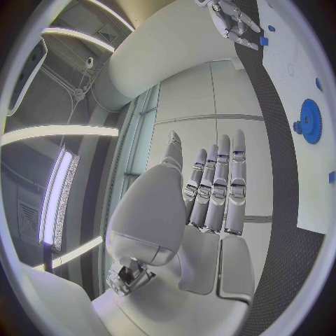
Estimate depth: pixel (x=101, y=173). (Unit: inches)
About 65.7 in from the camera.
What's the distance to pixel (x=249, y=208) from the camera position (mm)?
Pixel (x=249, y=208) sits about 663 mm away.
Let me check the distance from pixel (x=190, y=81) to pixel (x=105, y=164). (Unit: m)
Best guess: 1.926 m.
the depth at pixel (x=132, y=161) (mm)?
The depth is 1945 mm.
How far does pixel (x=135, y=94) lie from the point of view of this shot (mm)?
About 1429 mm.
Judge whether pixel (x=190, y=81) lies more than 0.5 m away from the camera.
Yes.
